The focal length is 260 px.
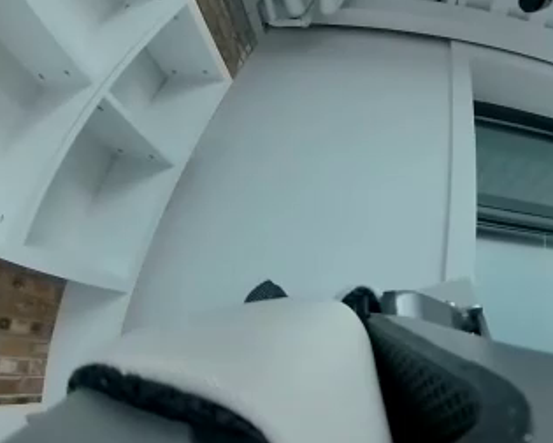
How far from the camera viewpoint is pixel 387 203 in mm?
830

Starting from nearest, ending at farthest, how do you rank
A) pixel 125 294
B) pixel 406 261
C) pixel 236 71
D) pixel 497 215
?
pixel 125 294 → pixel 406 261 → pixel 497 215 → pixel 236 71

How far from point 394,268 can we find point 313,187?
15.43 inches

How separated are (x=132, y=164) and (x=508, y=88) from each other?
175.7cm

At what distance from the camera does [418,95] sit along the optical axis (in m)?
0.942

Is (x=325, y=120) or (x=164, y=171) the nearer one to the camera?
(x=164, y=171)

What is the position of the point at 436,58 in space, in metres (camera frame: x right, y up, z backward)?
(0.746, 0.806, -0.991)

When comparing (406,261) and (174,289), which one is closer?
(406,261)

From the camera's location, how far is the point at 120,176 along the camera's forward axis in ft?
2.387

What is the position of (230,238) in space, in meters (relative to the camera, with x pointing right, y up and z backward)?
(-0.158, -0.058, -0.954)

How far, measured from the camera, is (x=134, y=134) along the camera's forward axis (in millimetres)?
578

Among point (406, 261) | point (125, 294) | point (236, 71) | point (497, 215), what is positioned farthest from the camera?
point (236, 71)

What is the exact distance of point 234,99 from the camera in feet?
3.971

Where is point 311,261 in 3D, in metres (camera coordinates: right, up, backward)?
(0.108, -0.126, -0.844)

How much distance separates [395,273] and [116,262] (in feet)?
2.466

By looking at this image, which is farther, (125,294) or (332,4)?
(332,4)

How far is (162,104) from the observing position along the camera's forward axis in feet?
2.618

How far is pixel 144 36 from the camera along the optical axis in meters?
0.477

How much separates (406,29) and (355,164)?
88.4 centimetres

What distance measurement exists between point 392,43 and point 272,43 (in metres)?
0.663

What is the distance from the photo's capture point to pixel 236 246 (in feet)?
3.076

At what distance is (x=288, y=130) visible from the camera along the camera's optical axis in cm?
104.9

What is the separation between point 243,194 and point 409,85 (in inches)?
33.76
